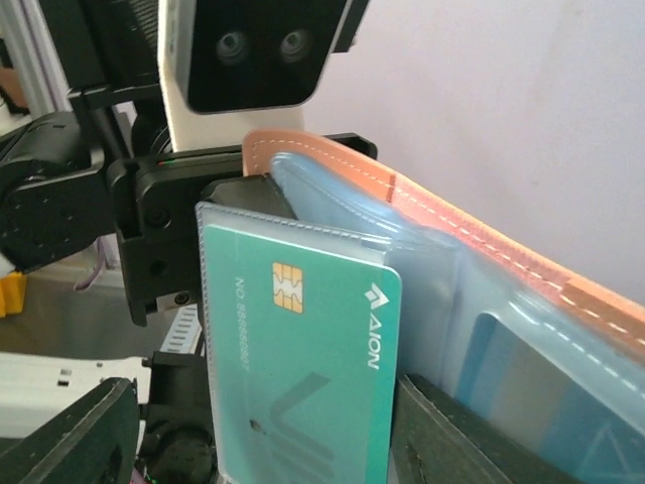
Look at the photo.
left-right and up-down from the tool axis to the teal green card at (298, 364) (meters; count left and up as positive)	(-0.007, 0.006)
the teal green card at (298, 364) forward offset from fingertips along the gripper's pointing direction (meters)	0.005
